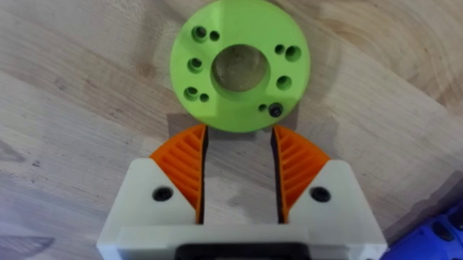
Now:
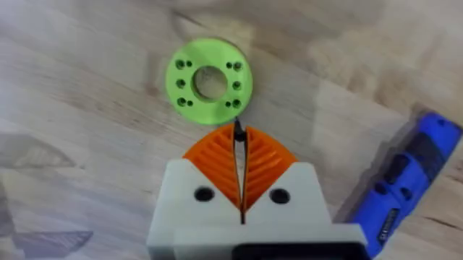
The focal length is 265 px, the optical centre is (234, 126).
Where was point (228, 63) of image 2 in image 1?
[278, 47]
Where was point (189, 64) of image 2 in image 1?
[215, 37]
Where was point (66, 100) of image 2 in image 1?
[3, 68]
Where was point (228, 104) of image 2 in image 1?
[262, 107]
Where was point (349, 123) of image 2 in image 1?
[422, 144]
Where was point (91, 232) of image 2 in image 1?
[52, 239]
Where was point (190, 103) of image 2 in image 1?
[205, 98]
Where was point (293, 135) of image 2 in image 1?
[342, 152]
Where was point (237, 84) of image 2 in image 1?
[284, 81]
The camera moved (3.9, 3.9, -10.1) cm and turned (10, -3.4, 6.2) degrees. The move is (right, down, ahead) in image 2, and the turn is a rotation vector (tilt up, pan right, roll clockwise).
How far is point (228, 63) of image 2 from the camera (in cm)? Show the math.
In image 1: (278, 47)
Lens distortion: small
Without the rotation = (278, 47) rotated by (-10, 3.4, -6.2) degrees = (286, 90)
Parallax in x = 286 − 228 = 58 px
Pixels from centre = 286 − 234 = 52 px
Depth = (focal length × move right − pixels from centre × move ahead) ÷ parallax = (265 × 3.9 − 52 × (-10.1)) ÷ 58 = (1033.5 − (-525.2)) ÷ 58 = 1558.7 ÷ 58 = 26.9 cm
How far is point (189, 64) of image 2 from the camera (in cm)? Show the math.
In image 1: (215, 37)
Lens distortion: small
Without the rotation = (215, 37) rotated by (-10, 3.4, -6.2) degrees = (225, 88)
Parallax in x = 225 − 189 = 36 px
Pixels from centre = 225 − 234 = -9 px
Depth = (focal length × move right − pixels from centre × move ahead) ÷ parallax = (265 × 3.9 − (-9) × (-10.1)) ÷ 36 = (1033.5 − 90.9) ÷ 36 = 942.6 ÷ 36 = 26.2 cm
